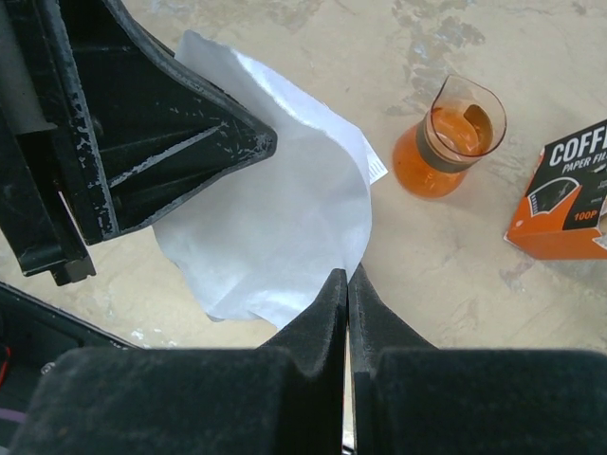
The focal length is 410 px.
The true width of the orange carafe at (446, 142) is 6.0 cm.
